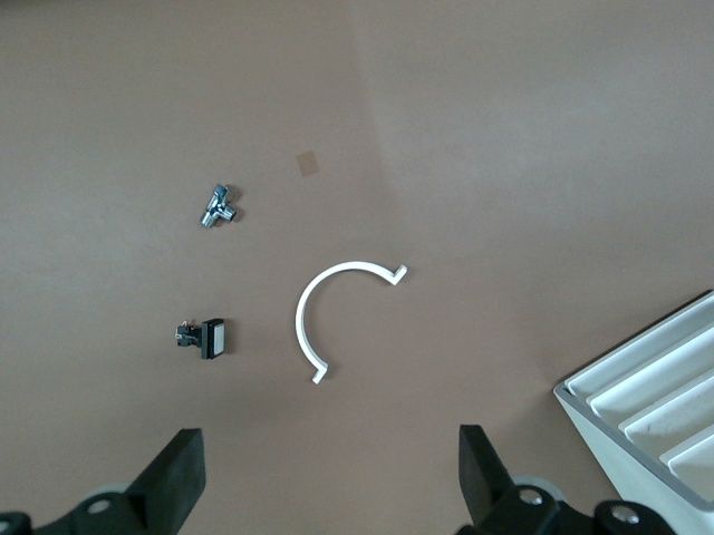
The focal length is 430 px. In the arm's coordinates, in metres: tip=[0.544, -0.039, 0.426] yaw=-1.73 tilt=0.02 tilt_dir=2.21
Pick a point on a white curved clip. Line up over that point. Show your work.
White curved clip: pixel (363, 266)
Where the gripper would land: (357, 285)
Offset right in the picture ≈ 0.008 m
Offset up in the picture ≈ 0.026 m
Picture right, in the arm's axes = (cos(yaw), sin(yaw)) = (cos(-1.73), sin(-1.73)) = (-0.159, -0.987)
Picture up, in the arm's axes = (-sin(yaw), cos(yaw)) = (0.987, -0.159)
Move = offset right * picture right + offset up * picture up = 0.008 * (-0.159, -0.987) + 0.026 * (0.987, -0.159) = (0.024, -0.012) m
Goal = tip + move = (0.544, -0.039) + (0.024, -0.012) = (0.568, -0.051) m
Length of the move = sqrt(0.024^2 + (-0.012)^2) = 0.027 m
Already lined up (within 0.02 m)? 0.027 >= 0.02, so no
